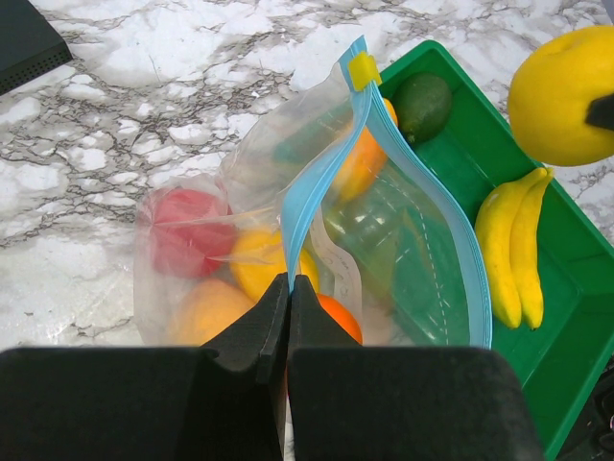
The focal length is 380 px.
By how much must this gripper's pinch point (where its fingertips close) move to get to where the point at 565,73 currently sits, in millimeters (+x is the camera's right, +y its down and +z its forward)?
(147, -108, 55)

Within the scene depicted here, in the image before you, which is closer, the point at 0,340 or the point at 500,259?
the point at 0,340

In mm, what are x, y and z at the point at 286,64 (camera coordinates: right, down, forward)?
(-27, -191, 420)

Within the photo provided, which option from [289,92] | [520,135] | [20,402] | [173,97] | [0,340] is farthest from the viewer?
[289,92]

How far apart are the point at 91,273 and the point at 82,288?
0.01 m

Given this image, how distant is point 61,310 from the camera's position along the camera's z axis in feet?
1.00

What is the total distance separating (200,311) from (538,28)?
25.12 inches

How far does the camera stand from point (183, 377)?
0.107ft

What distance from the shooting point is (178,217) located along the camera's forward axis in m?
0.32

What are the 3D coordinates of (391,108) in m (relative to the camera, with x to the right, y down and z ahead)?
(0.084, -0.130, 0.383)

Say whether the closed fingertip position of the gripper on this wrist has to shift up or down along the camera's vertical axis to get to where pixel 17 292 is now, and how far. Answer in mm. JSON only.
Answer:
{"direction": "down", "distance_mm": 27}

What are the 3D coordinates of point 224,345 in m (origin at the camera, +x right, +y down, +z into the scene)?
(-0.018, 0.023, 0.079)

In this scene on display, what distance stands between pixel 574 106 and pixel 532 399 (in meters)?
0.32

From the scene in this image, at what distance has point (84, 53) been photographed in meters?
0.36

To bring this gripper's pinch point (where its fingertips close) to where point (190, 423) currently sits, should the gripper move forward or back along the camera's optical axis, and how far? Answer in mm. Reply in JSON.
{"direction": "back", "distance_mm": 115}

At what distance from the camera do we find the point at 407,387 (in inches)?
1.21

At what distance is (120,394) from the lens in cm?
3.0

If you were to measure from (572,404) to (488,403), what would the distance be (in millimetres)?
421

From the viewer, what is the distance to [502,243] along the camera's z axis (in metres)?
0.40

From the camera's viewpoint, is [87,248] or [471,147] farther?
[471,147]

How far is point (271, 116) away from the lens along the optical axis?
15.04 inches

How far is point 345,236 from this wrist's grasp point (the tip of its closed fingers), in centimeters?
22.0

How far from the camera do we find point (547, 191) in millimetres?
417

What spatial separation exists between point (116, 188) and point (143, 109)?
3.34 inches

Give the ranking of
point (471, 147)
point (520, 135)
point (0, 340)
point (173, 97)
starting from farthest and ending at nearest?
point (471, 147)
point (173, 97)
point (0, 340)
point (520, 135)

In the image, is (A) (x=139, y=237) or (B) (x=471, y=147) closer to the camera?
(A) (x=139, y=237)

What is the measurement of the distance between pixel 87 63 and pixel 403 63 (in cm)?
31.2
